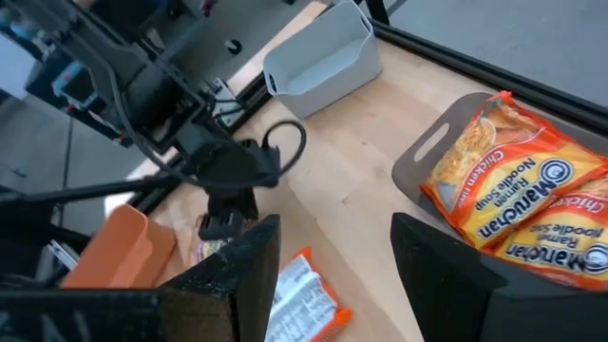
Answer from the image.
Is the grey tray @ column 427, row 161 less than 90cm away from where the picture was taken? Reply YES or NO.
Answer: YES
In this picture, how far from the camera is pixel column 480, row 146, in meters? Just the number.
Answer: 0.316
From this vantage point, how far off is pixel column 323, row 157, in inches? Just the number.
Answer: 19.7
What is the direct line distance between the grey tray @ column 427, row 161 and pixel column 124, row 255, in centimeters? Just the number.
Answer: 59.2
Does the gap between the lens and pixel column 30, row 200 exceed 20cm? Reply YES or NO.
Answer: YES
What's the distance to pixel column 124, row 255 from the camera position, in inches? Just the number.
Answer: 24.1
